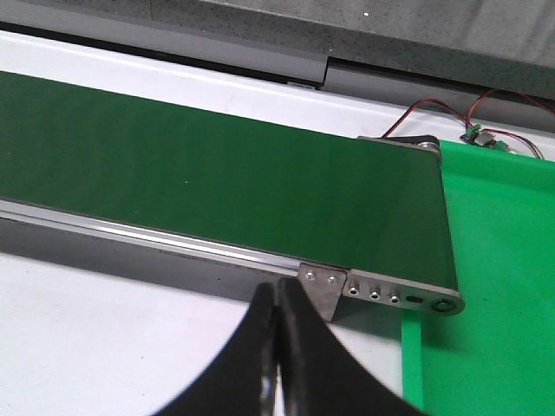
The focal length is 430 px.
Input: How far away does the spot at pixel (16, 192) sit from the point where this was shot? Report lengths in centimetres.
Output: Approx. 31.4 centimetres.
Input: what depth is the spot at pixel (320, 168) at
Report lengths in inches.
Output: Approx. 14.5 inches.
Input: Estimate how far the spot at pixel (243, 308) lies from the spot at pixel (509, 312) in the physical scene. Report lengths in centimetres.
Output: Approx. 22.4 centimetres.
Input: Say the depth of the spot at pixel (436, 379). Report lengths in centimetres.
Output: Approx. 31.8 centimetres.
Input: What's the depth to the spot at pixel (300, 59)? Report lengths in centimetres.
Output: Approx. 55.8 centimetres.
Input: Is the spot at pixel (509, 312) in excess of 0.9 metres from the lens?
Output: No.
